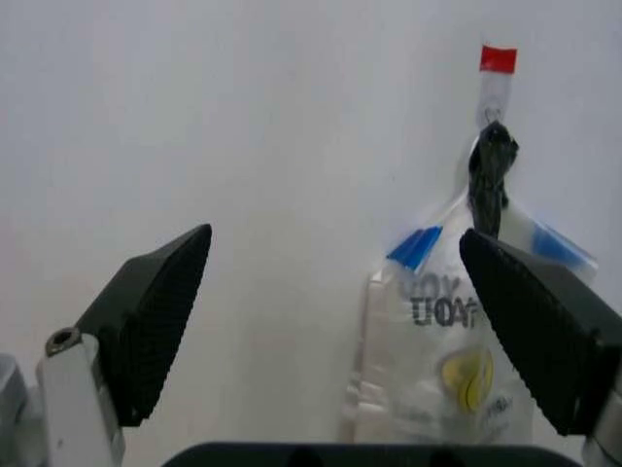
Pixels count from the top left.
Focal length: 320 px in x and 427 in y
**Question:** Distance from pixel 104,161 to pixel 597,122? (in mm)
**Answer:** Approximately 724 mm.

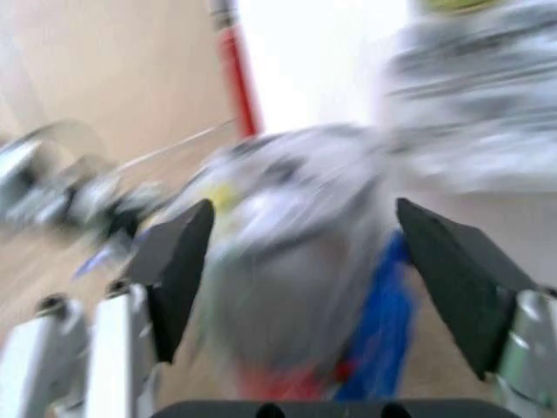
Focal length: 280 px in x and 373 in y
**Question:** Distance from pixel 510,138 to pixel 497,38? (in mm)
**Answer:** Approximately 72 mm.

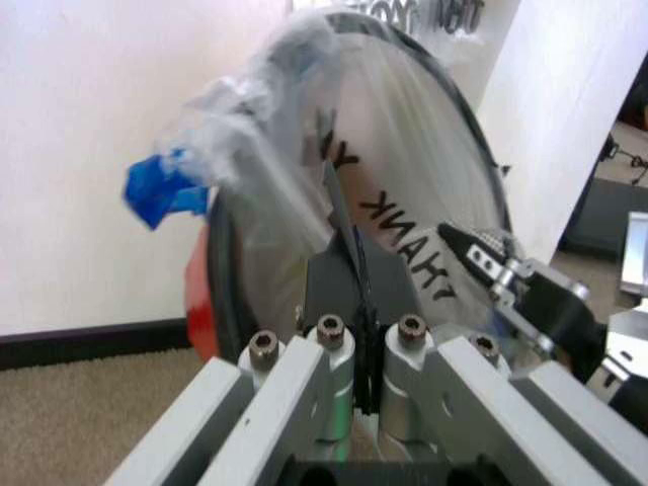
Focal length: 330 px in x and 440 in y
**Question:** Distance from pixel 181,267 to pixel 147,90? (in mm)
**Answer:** Approximately 201 mm.

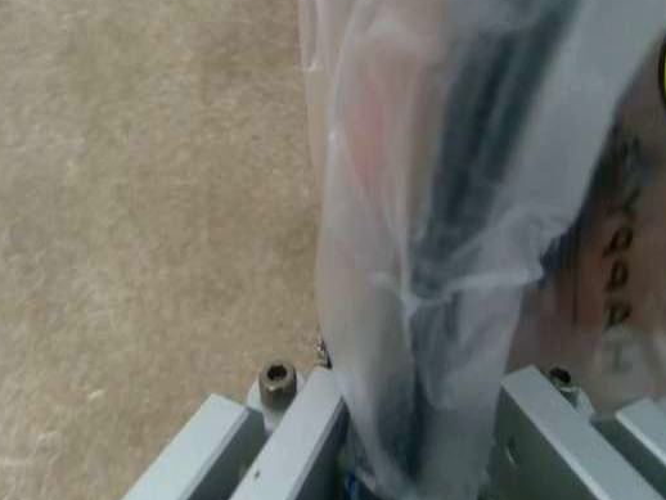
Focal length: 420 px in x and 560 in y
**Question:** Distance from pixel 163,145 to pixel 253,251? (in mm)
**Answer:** Approximately 109 mm.

